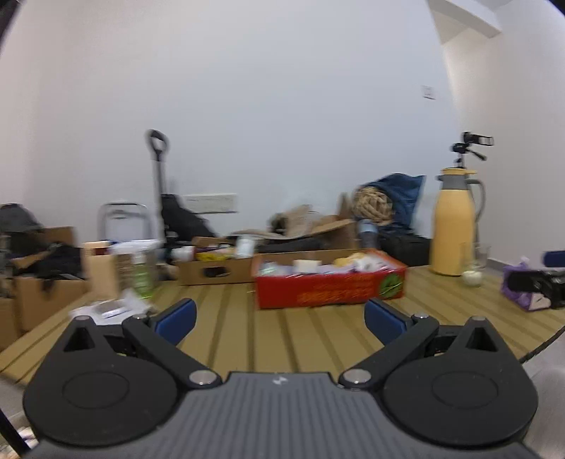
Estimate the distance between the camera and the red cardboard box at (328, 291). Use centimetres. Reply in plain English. The distance between the camera and the red cardboard box at (328, 291) comes out to 52.2cm.
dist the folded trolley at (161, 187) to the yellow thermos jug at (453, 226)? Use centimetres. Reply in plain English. The Euclidean distance from the folded trolley at (161, 187) to the yellow thermos jug at (453, 226) measures 106.1cm.
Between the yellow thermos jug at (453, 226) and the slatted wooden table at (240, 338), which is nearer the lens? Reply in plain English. Weighing the slatted wooden table at (240, 338) against the yellow thermos jug at (453, 226) for camera distance, the nearer is the slatted wooden table.
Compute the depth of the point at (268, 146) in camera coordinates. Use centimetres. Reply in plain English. From the lens, the point at (268, 146) is about 124.6cm away.
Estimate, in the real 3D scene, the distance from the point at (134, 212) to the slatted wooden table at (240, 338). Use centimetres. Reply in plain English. The real-world distance between the point at (134, 212) and the slatted wooden table at (240, 338) is approximately 109.5cm.
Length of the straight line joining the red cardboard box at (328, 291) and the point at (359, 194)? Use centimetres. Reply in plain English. The real-world distance between the red cardboard box at (328, 291) and the point at (359, 194) is approximately 81.6cm.
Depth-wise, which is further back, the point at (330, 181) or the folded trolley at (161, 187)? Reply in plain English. Ranking the point at (330, 181) and the folded trolley at (161, 187) by depth, the farther comes out as the point at (330, 181).
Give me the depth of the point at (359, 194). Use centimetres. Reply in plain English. The estimated depth of the point at (359, 194) from the camera is 122.2cm.
